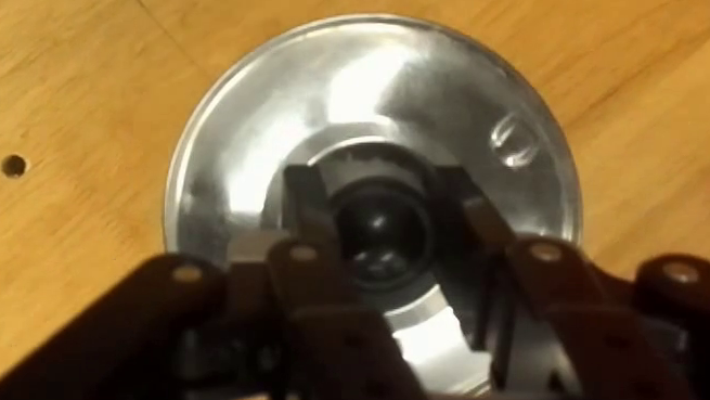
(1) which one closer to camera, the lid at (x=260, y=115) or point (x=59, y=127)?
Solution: The lid at (x=260, y=115).
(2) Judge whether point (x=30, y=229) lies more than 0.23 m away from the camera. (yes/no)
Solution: Yes.
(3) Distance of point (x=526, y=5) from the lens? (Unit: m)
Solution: 0.317 m.
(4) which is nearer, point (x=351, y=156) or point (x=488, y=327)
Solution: Point (x=488, y=327).
